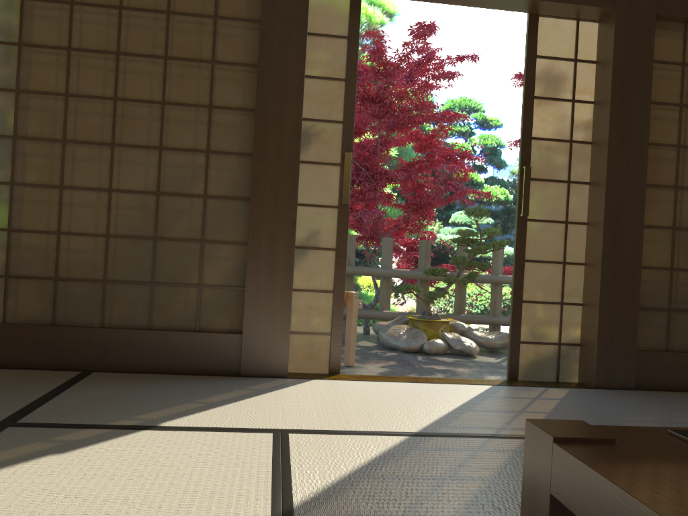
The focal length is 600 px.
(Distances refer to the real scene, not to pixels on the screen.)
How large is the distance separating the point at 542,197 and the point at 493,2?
1.19 m

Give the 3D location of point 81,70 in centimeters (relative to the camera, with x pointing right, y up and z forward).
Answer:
(-143, 102, 324)

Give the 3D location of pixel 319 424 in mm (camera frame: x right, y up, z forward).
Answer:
(-99, -669, 2396)

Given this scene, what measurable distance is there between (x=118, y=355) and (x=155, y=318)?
0.90 feet

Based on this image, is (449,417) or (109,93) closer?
(449,417)

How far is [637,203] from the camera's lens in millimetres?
3505

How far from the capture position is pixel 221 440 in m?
2.12

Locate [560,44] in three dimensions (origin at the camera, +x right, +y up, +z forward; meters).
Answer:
(1.33, 1.31, 3.66)

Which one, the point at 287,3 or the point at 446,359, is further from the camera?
the point at 446,359

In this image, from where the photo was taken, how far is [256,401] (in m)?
2.71

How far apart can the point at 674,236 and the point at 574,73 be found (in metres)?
1.16

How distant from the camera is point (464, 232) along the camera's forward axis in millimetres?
5344

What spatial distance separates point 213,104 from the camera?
332 centimetres

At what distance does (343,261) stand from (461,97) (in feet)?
23.7

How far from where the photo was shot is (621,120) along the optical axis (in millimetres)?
3491

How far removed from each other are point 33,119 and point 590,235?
3.26 m

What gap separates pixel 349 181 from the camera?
3.46 m

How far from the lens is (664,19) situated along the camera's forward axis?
3.59 m

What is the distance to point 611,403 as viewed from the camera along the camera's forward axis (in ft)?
10.1

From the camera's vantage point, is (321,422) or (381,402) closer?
(321,422)

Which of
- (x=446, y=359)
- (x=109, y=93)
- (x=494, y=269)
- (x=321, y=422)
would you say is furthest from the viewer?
(x=494, y=269)

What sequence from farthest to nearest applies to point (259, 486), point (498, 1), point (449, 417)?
point (498, 1) > point (449, 417) > point (259, 486)

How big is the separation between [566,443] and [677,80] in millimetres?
3284
